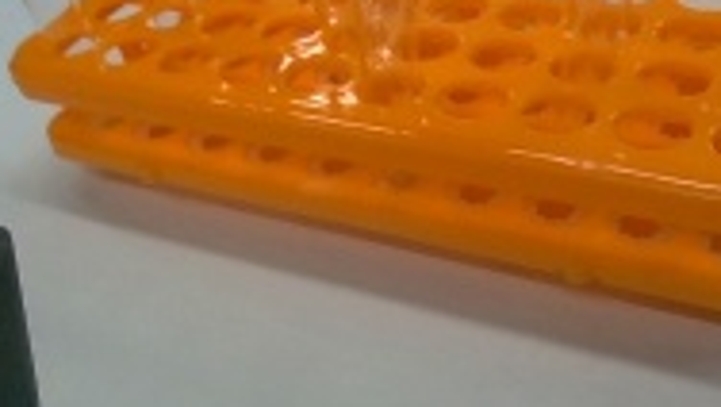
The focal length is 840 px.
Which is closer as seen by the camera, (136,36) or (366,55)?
(366,55)

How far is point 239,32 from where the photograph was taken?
26.9 cm

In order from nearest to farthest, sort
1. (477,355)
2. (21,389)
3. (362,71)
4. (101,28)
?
(21,389), (477,355), (362,71), (101,28)

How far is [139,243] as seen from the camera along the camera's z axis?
0.866 feet

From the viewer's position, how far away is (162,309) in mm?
240

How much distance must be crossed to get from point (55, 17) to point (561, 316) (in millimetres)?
180

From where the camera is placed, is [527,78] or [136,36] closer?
[527,78]

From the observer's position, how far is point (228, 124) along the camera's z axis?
0.774ft

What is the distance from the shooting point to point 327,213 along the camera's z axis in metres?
0.240

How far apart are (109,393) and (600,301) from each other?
13.1 centimetres

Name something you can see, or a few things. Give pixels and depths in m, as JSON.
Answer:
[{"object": "orange rack", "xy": [492, 90], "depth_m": 0.215}]

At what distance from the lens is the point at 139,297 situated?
0.803ft

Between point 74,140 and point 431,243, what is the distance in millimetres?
126

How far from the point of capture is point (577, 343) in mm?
207

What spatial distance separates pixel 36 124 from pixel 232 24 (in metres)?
0.107

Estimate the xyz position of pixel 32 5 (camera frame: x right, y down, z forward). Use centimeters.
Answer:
(-10.1, -6.0, 26.4)

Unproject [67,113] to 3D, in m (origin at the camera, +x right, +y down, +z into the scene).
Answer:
(-0.097, -0.029, 0.281)

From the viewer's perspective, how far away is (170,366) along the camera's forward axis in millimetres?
221
